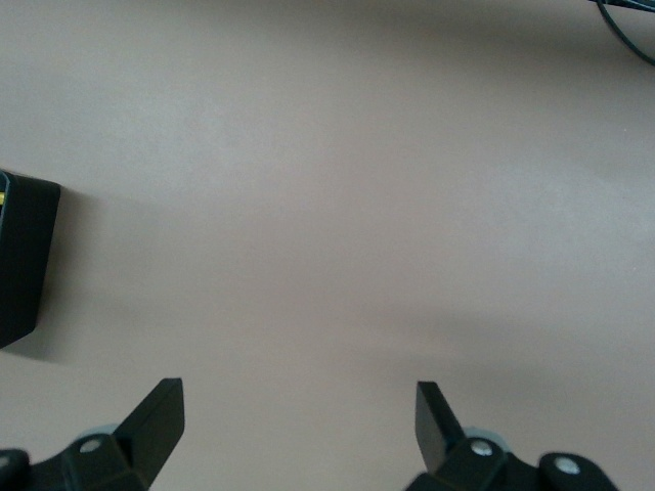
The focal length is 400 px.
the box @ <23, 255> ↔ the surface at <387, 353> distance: 50 cm
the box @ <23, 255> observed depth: 50 cm
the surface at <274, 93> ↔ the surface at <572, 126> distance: 41 cm
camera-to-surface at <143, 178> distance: 55 cm
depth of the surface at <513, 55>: 53 cm
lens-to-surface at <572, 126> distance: 54 cm
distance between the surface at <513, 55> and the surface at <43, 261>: 71 cm
